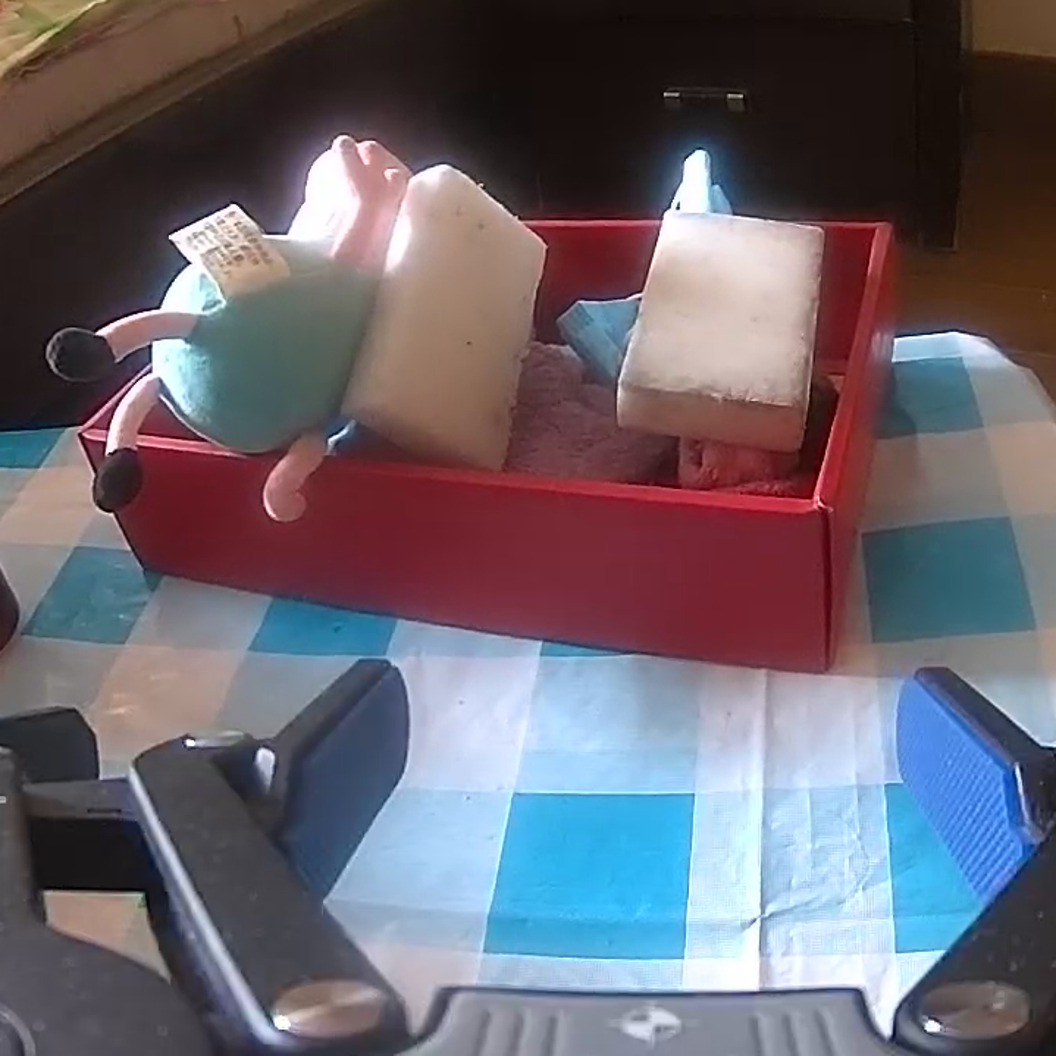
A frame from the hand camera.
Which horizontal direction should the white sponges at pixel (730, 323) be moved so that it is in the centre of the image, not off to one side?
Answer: left
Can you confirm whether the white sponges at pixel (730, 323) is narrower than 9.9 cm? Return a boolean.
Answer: true
